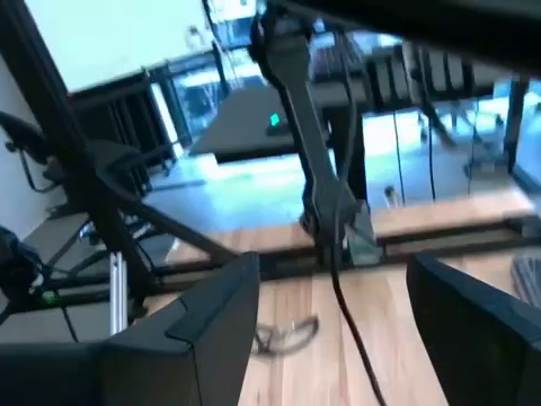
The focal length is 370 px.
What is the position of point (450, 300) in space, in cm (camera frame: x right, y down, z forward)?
(4.0, 2.1, 7.7)

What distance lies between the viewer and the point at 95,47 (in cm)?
239.5

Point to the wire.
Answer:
[352,326]

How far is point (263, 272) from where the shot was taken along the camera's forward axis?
665mm

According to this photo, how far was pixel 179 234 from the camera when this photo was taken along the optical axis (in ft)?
2.061

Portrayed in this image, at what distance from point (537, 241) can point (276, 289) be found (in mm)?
453

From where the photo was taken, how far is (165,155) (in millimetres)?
3237

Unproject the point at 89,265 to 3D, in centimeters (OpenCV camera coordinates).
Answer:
(-103.2, 36.0, 217.2)

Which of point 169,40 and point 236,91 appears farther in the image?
point 169,40

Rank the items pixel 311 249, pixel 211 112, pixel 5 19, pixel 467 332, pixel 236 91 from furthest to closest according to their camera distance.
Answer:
pixel 211 112 > pixel 236 91 > pixel 311 249 > pixel 5 19 > pixel 467 332

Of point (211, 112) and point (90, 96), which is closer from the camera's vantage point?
point (90, 96)

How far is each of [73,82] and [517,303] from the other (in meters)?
2.748

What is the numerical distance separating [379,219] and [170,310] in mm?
717

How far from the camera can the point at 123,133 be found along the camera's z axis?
9.040ft

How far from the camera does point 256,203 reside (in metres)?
2.515

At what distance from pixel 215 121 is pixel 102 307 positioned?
0.608 m

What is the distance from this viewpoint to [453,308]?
0.075 metres

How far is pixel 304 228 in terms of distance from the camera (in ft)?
2.143
